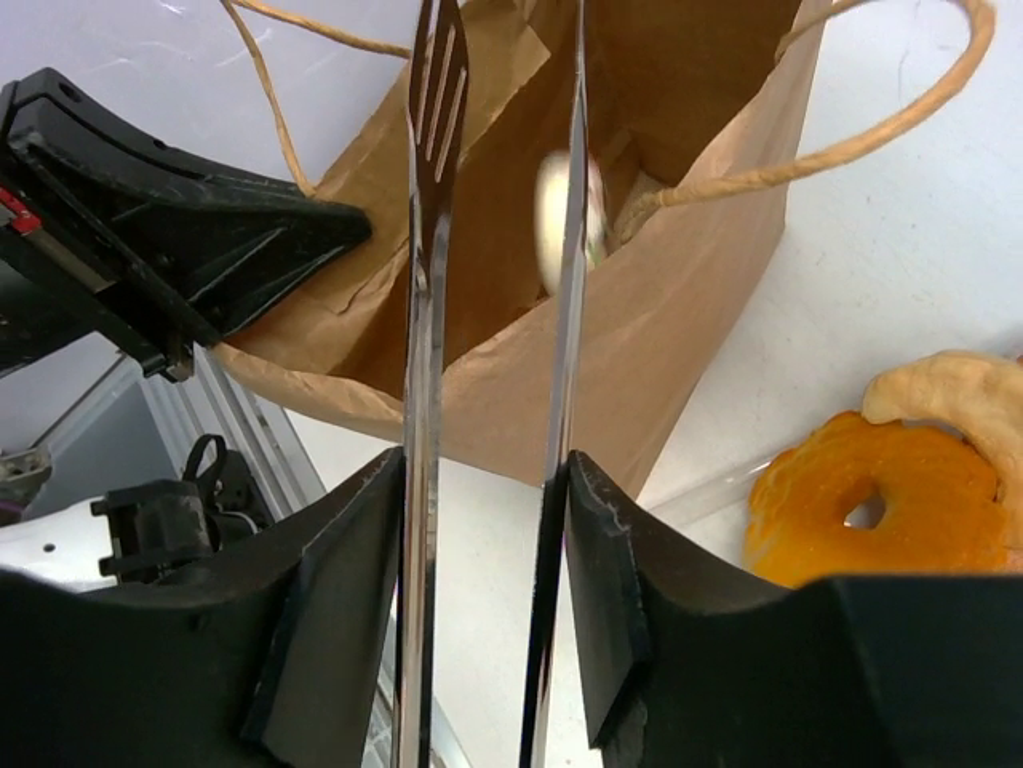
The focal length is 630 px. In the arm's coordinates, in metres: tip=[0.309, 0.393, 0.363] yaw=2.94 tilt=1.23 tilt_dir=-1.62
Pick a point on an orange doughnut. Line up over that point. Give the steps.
Orange doughnut: at (943, 524)
Spot straight below the gripper: (485, 463)
Error right in the image ≈ 0.145 m
Error up in the image ≈ 0.006 m (measured parallel to the ground, though from here the point appears below the landing spot)
Image right, in the arm's axes = (cos(yaw), sin(yaw)) = (cos(2.94), sin(2.94)) = (-0.980, 0.200)
Image up, in the arm's axes = (-sin(yaw), cos(yaw)) = (-0.200, -0.980)
Move = error right × image right + error up × image up = 0.145 × (-0.980, 0.200) + 0.006 × (-0.200, -0.980) = (-0.143, 0.023) m
Goal = tip + move = (0.309, 0.393) + (-0.143, 0.023) = (0.166, 0.416) m
Distance to move = √((-0.143)² + 0.023²) = 0.145 m
Lined up already (within 0.02 m)? 0.145 ≥ 0.02, so no
